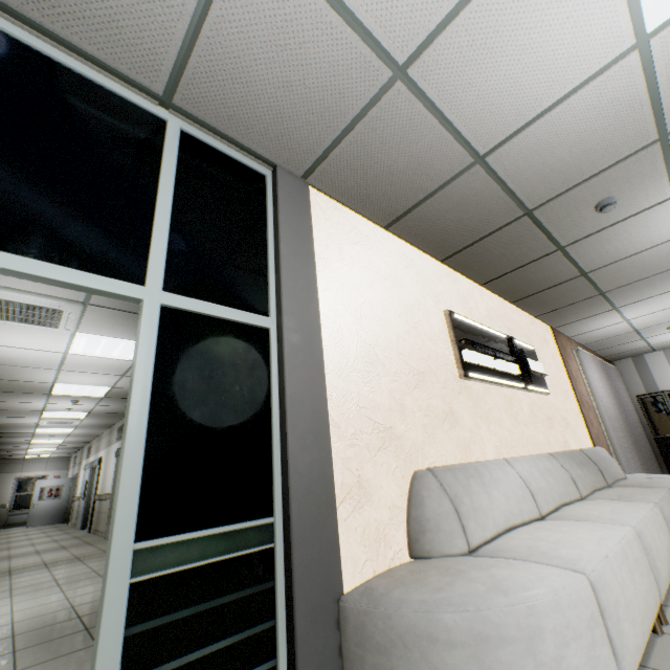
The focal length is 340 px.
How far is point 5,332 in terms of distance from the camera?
178 inches

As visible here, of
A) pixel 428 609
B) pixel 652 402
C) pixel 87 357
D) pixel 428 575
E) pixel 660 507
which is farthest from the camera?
pixel 652 402

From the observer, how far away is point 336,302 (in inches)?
96.6

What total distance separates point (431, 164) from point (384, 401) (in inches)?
73.6

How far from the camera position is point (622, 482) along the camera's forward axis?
14.9ft

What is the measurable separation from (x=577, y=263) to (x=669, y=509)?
283 cm

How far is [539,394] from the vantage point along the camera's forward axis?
4703 millimetres

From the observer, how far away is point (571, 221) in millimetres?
3449

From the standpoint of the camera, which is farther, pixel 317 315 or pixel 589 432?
pixel 589 432

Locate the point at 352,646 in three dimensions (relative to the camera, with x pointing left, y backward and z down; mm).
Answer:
(-77, -1490, 1385)

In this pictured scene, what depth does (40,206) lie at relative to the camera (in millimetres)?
1459

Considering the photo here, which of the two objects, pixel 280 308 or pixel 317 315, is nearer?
pixel 280 308

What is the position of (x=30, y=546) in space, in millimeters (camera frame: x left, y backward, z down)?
(8248, -9086, 5750)

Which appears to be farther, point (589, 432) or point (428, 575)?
point (589, 432)

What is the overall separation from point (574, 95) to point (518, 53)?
0.58 m

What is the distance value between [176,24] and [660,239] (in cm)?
513

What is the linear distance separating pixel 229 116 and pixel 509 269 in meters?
3.61

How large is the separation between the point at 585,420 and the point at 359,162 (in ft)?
19.4

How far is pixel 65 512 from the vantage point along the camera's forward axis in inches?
640

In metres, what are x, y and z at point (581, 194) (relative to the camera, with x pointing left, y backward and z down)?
(-2.27, -3.09, -1.30)

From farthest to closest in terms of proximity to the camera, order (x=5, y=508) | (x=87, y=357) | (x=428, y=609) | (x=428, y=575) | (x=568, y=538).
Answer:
1. (x=5, y=508)
2. (x=87, y=357)
3. (x=568, y=538)
4. (x=428, y=575)
5. (x=428, y=609)

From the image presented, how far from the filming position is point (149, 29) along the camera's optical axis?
1.69m

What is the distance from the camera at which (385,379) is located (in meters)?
2.53
